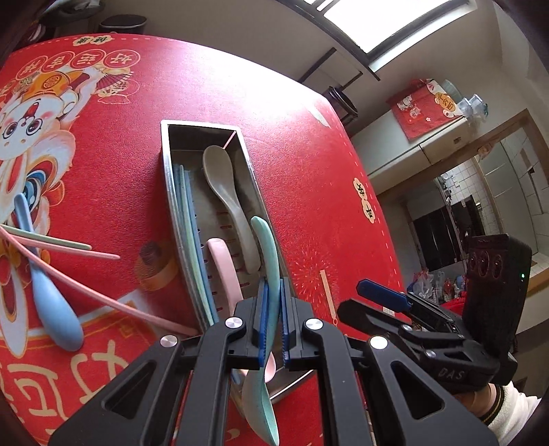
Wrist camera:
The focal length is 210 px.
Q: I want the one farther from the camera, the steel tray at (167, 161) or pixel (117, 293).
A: The steel tray at (167, 161)
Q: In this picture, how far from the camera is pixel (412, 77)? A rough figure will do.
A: About 1.17 meters
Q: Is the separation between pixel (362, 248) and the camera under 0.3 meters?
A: No
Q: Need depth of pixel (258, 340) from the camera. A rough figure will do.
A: About 0.07 meters
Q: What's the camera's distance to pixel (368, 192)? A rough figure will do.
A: About 0.48 meters
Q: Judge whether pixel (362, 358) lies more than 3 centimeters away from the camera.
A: Yes
